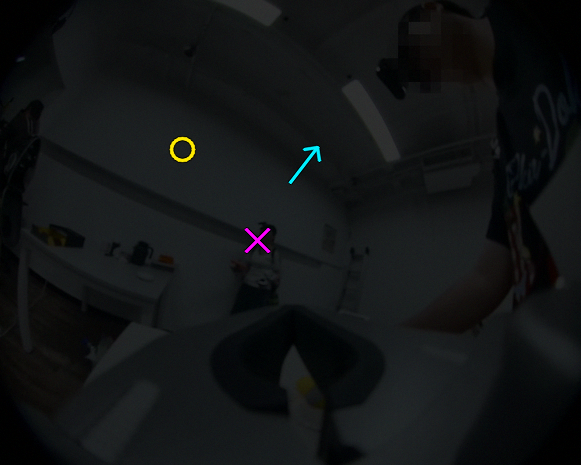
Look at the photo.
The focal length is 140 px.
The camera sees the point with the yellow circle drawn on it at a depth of 134 cm.
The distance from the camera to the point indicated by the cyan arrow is 215 cm.
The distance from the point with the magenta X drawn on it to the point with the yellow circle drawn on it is 153 cm.
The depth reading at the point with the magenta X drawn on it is 201 cm.
